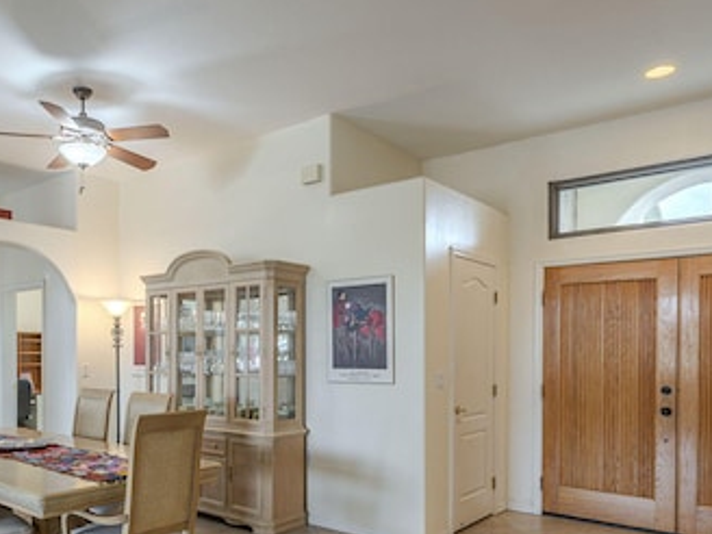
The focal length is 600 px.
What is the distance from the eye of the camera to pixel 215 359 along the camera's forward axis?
4.68 meters

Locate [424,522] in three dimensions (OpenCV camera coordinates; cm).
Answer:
(45, 175, 403)

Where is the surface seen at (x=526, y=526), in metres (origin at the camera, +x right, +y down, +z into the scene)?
(1.28, 2.02, 4.69)

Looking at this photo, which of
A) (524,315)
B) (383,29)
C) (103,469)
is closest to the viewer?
(103,469)

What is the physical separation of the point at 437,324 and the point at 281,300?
118cm

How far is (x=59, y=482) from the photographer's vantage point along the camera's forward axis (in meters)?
2.51

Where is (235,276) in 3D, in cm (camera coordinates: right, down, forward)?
(-97, 8, 461)

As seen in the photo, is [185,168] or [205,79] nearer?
[205,79]

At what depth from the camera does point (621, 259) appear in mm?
4963

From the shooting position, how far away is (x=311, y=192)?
15.7ft

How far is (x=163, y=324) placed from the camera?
495 centimetres

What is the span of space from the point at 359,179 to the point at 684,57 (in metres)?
2.16

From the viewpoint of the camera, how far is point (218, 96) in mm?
4232

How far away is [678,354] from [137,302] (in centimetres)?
459

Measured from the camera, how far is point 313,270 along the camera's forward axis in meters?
4.71

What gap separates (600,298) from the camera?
16.5ft

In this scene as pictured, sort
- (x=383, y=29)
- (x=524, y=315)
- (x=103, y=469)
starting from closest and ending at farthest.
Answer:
(x=103, y=469), (x=383, y=29), (x=524, y=315)

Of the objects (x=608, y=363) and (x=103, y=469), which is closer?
(x=103, y=469)

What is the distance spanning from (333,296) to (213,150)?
1828mm

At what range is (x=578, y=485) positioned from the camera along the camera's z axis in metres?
4.92

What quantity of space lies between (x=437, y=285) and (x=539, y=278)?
4.20 ft

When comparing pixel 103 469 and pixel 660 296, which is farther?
pixel 660 296

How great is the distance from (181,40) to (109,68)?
60 centimetres
